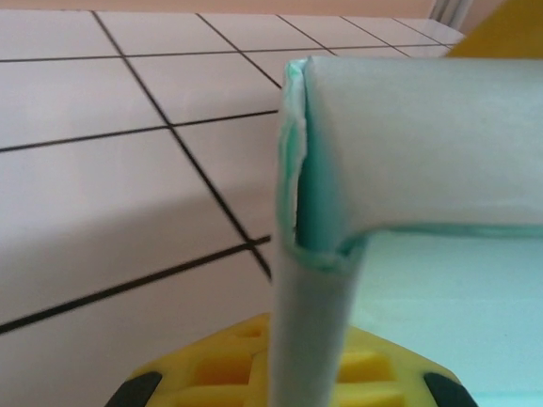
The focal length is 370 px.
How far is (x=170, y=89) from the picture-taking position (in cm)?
25.7

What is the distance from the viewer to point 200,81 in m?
0.273

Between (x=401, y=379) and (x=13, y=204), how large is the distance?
166 mm

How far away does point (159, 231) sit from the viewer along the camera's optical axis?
0.534ft

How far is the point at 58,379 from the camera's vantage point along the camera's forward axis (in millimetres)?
114

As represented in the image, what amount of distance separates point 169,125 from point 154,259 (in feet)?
0.334

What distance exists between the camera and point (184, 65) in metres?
0.288

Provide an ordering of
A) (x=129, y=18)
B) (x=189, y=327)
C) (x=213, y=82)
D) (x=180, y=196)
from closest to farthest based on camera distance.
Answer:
1. (x=189, y=327)
2. (x=180, y=196)
3. (x=213, y=82)
4. (x=129, y=18)

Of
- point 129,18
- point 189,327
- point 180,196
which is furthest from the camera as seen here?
point 129,18

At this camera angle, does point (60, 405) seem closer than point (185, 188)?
Yes

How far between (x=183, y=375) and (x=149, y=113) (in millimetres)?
196

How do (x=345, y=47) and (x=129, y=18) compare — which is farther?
(x=345, y=47)

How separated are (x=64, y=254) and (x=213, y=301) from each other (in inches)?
2.41

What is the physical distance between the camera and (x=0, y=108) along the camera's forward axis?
0.678 ft

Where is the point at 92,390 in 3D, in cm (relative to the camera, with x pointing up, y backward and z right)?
(-5.6, -11.3, -5.4)

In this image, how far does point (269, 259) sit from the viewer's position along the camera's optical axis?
0.530 ft

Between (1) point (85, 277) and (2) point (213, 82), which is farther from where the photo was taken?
(2) point (213, 82)

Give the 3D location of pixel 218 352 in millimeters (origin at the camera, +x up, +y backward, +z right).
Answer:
(-29, -72, -10)

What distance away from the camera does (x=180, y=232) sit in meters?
0.164

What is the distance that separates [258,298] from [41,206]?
0.101 meters

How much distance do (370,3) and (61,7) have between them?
1.302 ft

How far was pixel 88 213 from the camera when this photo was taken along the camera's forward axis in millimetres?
163

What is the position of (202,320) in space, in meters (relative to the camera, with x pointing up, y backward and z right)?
(-0.043, -0.136, -0.025)
